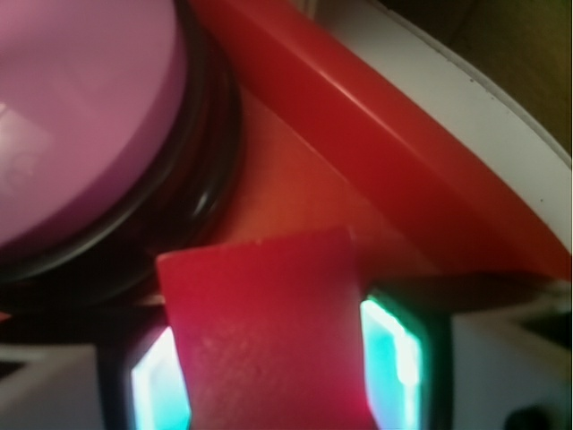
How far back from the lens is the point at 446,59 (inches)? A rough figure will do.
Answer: Close to 4 inches.
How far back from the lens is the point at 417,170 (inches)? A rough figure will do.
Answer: Close to 2 inches.
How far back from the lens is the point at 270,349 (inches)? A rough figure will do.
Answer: Close to 2 inches.
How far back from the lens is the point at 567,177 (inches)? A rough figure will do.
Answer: Close to 3 inches.
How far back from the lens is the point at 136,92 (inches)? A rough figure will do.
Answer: Close to 2 inches.
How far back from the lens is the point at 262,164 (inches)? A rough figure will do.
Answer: Close to 3 inches.
